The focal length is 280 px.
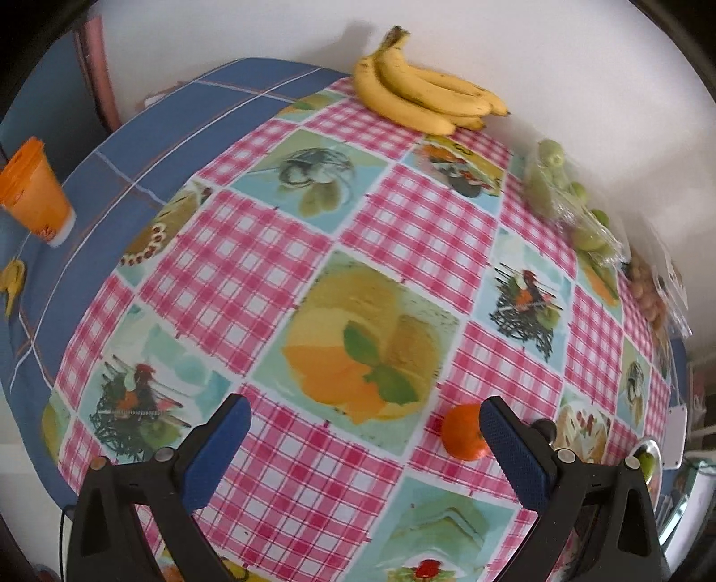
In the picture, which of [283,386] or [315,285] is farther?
[315,285]

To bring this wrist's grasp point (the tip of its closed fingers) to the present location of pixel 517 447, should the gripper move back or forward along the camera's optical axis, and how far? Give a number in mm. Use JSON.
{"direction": "back", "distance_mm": 58}

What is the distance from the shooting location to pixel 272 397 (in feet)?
0.540

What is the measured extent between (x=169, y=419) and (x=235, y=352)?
0.230 ft

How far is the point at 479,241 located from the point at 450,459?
19.2 cm

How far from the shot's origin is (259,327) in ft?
0.585

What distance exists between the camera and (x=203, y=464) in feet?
0.212

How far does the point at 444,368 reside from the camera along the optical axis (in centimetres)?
19.2

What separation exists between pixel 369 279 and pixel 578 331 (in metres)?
0.234

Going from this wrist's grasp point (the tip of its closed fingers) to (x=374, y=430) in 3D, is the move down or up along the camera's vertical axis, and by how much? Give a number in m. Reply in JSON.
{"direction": "down", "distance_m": 0.041}

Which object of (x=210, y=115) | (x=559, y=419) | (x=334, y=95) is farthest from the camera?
(x=334, y=95)

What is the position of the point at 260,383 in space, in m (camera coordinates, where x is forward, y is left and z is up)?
(0.166, 0.066, -0.044)

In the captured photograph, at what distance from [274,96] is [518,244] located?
370 millimetres

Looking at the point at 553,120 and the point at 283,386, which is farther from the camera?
the point at 553,120

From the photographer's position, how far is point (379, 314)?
0.197 m

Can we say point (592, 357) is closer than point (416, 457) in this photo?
No

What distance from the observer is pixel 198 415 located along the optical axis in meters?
0.150

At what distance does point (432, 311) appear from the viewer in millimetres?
205

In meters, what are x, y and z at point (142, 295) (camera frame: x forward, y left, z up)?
(0.167, 0.176, 0.016)

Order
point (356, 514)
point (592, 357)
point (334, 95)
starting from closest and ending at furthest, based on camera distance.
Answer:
1. point (356, 514)
2. point (592, 357)
3. point (334, 95)

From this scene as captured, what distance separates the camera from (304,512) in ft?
0.465

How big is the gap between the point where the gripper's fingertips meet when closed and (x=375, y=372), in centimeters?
5.3

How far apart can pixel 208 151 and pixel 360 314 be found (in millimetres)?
244

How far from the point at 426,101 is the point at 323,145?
0.143 meters

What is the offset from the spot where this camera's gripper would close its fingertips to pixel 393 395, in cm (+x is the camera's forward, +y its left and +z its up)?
(4.9, -2.1, -1.9)

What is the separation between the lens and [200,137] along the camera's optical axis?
0.232 m

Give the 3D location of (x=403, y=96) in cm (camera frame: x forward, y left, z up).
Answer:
(26.2, -5.1, 27.4)
